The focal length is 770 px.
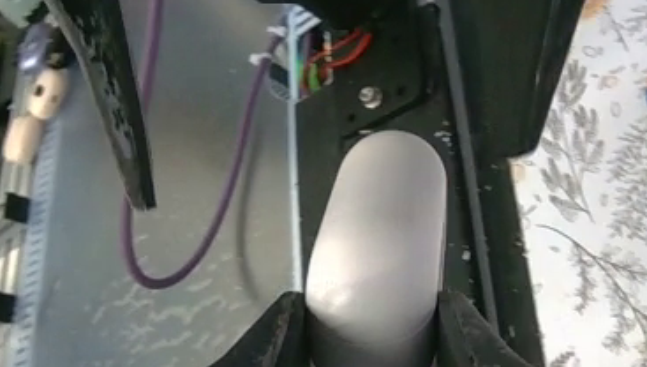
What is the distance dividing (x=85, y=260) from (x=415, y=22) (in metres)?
0.379

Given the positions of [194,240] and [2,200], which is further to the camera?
[2,200]

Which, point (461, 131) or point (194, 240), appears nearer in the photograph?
point (461, 131)

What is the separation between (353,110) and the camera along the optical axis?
49.4 centimetres

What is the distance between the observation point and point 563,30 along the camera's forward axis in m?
0.151

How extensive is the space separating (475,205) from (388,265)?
295 mm

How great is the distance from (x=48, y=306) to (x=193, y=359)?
237mm

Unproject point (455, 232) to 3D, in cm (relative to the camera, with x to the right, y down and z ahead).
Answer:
(7.3, 2.7, 41.6)

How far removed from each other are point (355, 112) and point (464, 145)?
0.088m

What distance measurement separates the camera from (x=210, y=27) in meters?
0.672

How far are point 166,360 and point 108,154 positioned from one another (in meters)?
0.247

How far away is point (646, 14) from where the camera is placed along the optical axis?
1.236 ft

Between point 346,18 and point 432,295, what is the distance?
0.390 meters

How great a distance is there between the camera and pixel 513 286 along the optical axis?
1.244ft

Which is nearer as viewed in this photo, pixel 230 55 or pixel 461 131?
pixel 461 131

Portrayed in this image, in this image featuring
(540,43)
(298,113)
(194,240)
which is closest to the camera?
(540,43)

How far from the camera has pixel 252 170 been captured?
1.836 feet

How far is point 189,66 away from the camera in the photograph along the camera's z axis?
0.675 meters

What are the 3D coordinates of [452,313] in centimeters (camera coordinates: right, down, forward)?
(2.1, 2.1, 12.4)

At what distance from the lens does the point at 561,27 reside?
5.90 inches

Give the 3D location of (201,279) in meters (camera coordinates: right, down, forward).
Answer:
(-0.087, 0.070, 0.559)

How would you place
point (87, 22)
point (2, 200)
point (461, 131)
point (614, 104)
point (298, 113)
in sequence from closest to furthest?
1. point (87, 22)
2. point (614, 104)
3. point (461, 131)
4. point (298, 113)
5. point (2, 200)

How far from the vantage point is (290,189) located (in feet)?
1.719
